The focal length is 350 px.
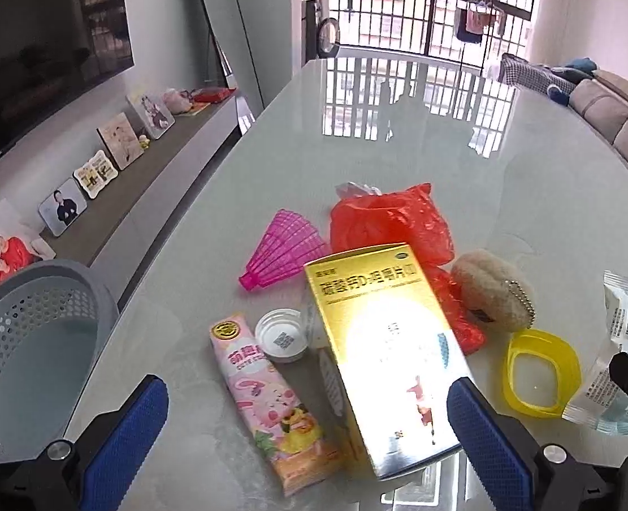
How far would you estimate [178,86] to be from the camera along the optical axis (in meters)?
1.61

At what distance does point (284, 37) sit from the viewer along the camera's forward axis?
190.9cm

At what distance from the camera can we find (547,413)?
0.626 feet

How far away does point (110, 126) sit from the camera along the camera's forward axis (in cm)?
106.0

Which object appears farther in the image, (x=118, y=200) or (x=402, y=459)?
(x=118, y=200)

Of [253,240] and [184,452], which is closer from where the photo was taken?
[184,452]

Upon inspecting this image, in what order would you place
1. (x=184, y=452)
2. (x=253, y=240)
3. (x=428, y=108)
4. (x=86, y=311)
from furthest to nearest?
(x=428, y=108) → (x=86, y=311) → (x=253, y=240) → (x=184, y=452)

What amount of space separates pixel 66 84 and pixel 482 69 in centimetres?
363.1

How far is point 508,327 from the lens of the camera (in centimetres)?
22.0

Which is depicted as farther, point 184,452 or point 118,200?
point 118,200

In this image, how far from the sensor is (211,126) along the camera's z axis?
58.90 inches

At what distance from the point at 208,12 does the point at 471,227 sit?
1.84m

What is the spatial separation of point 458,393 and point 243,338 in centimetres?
15.5

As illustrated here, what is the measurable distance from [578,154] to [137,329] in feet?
2.73

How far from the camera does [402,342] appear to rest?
0.531 ft

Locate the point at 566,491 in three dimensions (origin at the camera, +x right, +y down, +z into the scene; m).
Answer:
(0.053, 0.048, 0.045)

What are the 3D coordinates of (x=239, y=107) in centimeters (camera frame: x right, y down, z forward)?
(-43.0, -86.9, 187.1)

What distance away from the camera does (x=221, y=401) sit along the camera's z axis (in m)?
0.21

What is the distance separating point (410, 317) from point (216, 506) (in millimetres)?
157

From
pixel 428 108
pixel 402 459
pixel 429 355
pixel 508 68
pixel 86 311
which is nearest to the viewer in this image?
pixel 402 459

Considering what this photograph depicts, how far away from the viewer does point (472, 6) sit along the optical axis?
2407 millimetres

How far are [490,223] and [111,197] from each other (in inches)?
43.47

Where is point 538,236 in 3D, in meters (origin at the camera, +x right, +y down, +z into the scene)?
(0.266, -0.027, 0.348)
